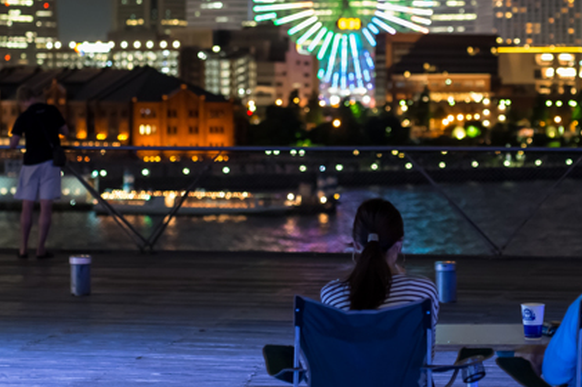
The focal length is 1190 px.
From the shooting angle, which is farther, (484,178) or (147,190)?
(484,178)

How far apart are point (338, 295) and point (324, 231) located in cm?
4320

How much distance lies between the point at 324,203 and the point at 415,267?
4223 centimetres

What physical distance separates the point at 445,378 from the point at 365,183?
59026 mm

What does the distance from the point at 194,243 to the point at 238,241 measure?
5.88ft

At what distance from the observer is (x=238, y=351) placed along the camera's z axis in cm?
694

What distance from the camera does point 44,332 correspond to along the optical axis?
7.58m

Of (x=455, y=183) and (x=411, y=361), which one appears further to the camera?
(x=455, y=183)

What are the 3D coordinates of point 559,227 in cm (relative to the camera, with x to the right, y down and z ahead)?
(1060, 133, 4689)

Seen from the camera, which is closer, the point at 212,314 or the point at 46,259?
the point at 212,314

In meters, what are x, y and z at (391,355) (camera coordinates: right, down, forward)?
(0.32, 0.52, 3.83)

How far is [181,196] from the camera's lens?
11.7 m

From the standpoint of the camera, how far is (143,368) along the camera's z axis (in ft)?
21.3

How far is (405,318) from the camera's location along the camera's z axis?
380 centimetres

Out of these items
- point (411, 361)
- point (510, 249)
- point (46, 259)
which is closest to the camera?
point (411, 361)

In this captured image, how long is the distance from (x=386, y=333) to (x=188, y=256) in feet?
25.9

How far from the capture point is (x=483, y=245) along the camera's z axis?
32281 millimetres

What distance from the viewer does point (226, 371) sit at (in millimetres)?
6430

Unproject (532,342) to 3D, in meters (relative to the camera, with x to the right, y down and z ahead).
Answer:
(0.91, 0.55, 4.49)

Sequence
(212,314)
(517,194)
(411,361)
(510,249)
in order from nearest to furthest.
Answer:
(411,361), (212,314), (510,249), (517,194)

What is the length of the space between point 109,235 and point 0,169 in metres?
12.2

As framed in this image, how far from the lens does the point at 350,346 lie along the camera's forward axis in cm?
384

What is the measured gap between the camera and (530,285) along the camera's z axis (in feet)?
31.8
